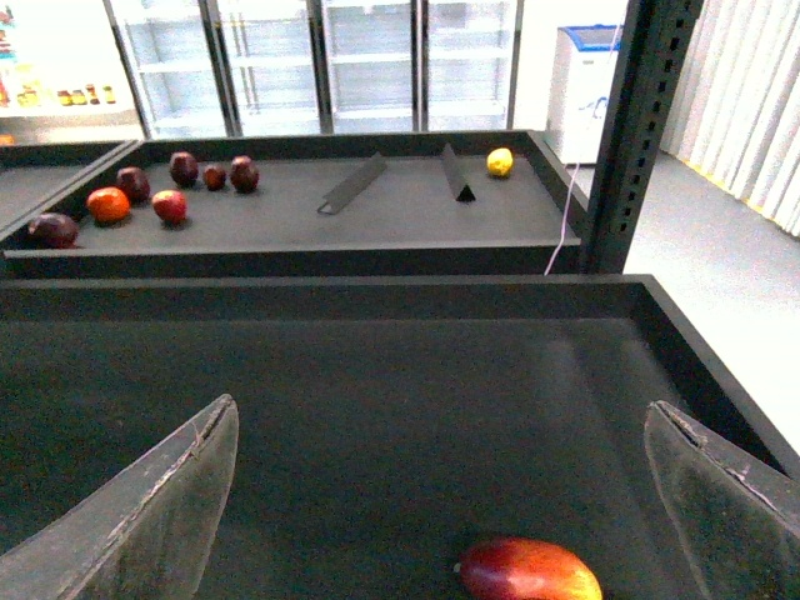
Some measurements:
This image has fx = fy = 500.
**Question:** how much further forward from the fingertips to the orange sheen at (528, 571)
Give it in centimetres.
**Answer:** Still 18.8 cm.

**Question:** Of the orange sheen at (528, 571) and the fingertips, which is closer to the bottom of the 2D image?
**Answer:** The orange sheen at (528, 571) is nearer the bottom of the 2D image than the fingertips.

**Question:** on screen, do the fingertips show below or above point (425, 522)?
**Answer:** The fingertips appear above point (425, 522) in the camera image.

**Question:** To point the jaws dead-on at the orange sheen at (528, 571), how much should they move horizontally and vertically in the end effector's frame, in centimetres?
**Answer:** Move the gripper 10.6 cm to the right and 35.8 cm down.

